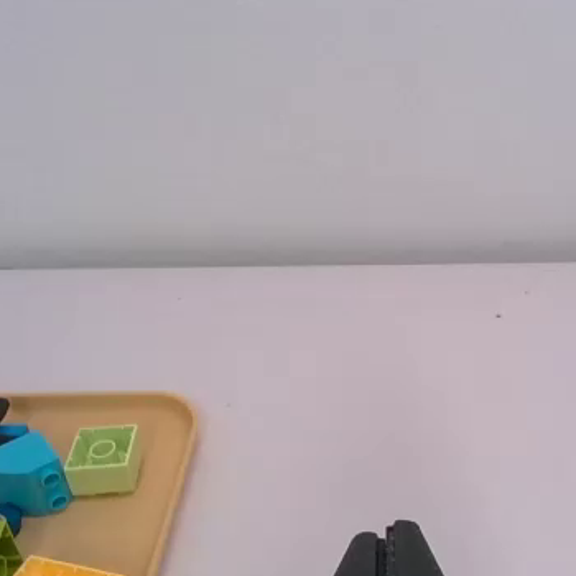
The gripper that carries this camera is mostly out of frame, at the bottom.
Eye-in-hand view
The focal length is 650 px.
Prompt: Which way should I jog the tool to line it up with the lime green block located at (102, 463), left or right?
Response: left

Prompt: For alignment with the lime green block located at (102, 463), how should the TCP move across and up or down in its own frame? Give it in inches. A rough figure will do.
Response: left 6 inches, down 5 inches

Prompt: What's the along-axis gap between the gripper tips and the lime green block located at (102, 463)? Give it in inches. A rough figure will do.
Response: approx. 8 inches

